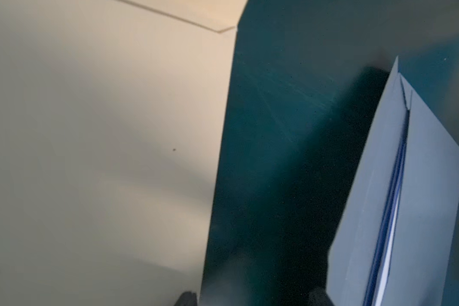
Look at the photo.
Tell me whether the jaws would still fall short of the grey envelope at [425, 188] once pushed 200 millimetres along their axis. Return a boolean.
False
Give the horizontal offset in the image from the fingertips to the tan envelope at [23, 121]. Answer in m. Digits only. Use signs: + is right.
-0.06
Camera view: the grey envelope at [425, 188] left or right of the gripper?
right
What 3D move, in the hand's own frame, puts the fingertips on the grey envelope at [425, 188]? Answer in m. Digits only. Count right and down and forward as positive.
0.11, 0.02, 0.08
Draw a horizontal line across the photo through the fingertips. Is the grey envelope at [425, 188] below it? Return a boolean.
False
